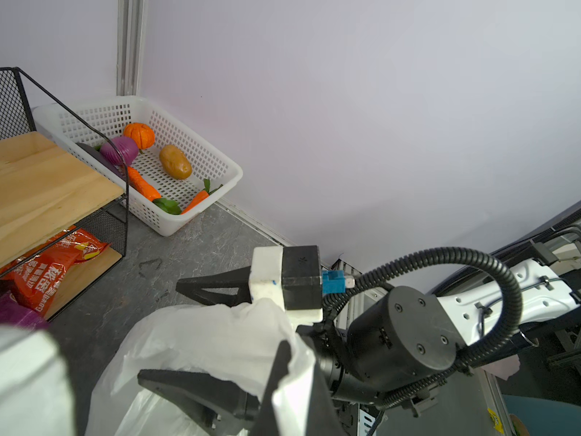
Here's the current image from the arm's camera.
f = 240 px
Question: Check if point (x=293, y=276) is closer to camera than point (x=172, y=120). Reply YES or NO.
Answer: YES

Question: Find the distance between point (x=243, y=52) and the camera. [cm] Reply in plain English.
Answer: From where the picture was taken, point (x=243, y=52) is about 53.4 centimeters away.

Question: Point (x=528, y=256) is how far from the camera (cm)? Reply in plain English.
Answer: In this image, the depth of point (x=528, y=256) is roughly 32.0 centimeters.

Question: Guess how far point (x=572, y=148) is from the lens. [cm] Reply in plain English.
Answer: The distance from the camera to point (x=572, y=148) is 47.4 centimeters.

Question: Tell me the distance from the viewpoint to point (x=171, y=197). [cm] Reply in plain English.
Answer: In this image, the depth of point (x=171, y=197) is roughly 60.3 centimeters.

